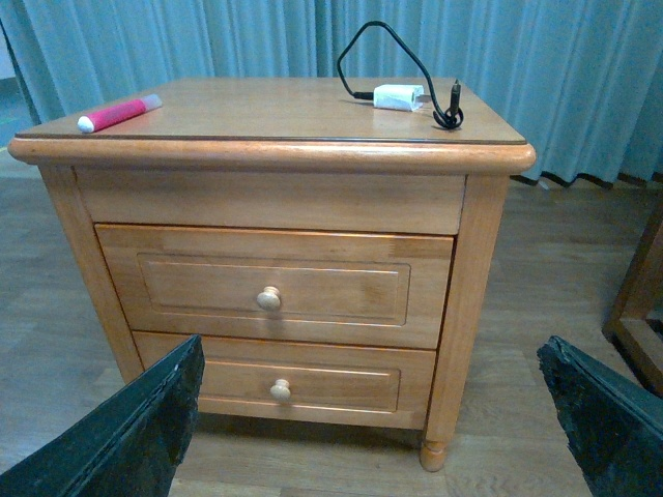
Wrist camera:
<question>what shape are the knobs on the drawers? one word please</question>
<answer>round</answer>
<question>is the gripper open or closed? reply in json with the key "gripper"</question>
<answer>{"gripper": "open"}</answer>
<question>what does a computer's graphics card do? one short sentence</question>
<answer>it handles rendering images and video for the display.</answer>
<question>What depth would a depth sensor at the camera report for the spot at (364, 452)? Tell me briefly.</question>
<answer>The depth of the spot at (364, 452) is 63.3cm.</answer>
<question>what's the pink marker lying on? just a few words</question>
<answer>the top of the wooden cabinet</answer>
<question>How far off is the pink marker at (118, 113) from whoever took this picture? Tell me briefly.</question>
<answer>Looking through the camera, the pink marker at (118, 113) is about 41.3cm away.</answer>
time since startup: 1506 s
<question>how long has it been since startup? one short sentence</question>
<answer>it's been 1506 seconds since startup.</answer>
